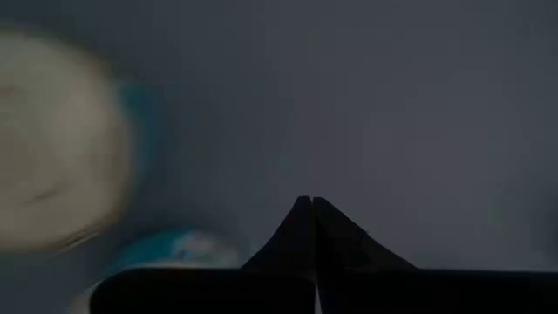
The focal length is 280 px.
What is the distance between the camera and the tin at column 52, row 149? Around 4.0 in
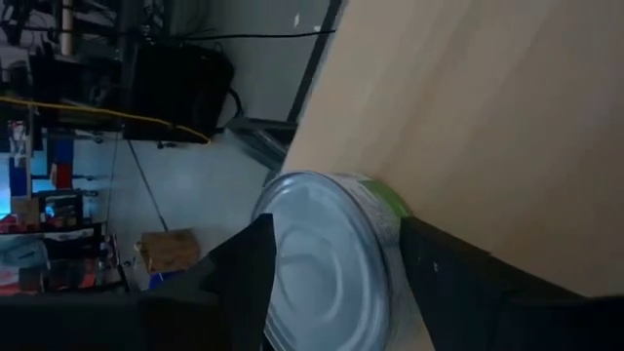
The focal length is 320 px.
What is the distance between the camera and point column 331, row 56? Around 6.4 in
